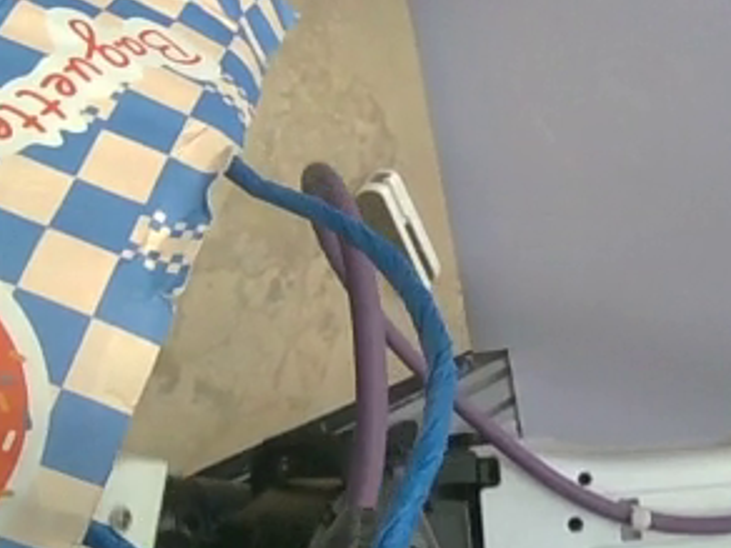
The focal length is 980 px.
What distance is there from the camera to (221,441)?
614mm

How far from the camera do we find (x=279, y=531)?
0.929ft

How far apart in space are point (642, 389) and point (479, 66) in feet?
1.11

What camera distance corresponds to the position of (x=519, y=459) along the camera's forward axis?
370 mm

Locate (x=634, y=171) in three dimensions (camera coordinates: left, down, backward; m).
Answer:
(-0.240, -0.091, -0.862)

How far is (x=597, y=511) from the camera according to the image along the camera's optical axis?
0.37 metres

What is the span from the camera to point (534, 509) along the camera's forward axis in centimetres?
37.0

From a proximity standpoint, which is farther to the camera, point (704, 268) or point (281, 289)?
point (704, 268)

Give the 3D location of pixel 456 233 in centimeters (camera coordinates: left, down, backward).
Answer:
(-9.1, -3.8, -96.2)

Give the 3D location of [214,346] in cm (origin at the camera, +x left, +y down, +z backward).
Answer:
(9.4, 4.7, -62.0)

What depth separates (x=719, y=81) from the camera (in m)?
0.81

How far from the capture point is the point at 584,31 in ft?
2.86

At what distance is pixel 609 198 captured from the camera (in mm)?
876

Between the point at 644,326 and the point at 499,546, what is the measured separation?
549 mm

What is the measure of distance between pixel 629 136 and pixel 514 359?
243mm

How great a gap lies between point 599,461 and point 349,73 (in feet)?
1.63

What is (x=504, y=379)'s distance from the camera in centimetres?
95.2

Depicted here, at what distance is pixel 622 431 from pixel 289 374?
378 mm

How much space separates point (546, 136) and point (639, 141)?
88 mm
